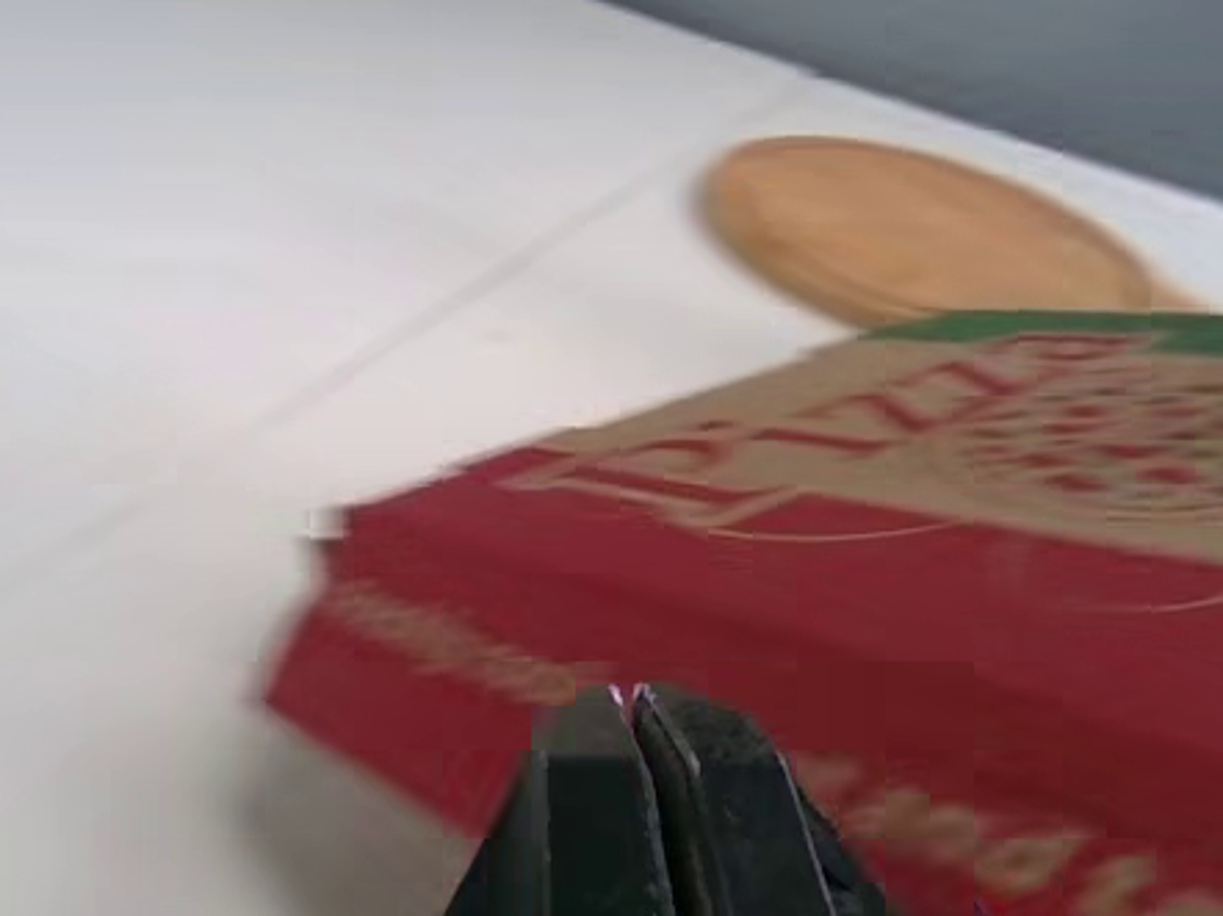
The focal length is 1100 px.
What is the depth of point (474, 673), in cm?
15.7
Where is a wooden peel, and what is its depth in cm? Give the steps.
Pixel: (872, 231)
Endpoints: (706, 204), (1179, 290)
Size in the image = sqrt((1179 - 706)^2 + (290 - 204)^2) = 481 px
Actual size ≈ 20.9 cm
Distance = focal length * actual size / size in the image = 1100 * 20.9 / 481 = 47.8 cm
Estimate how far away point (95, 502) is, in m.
0.27
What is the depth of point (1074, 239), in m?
0.49
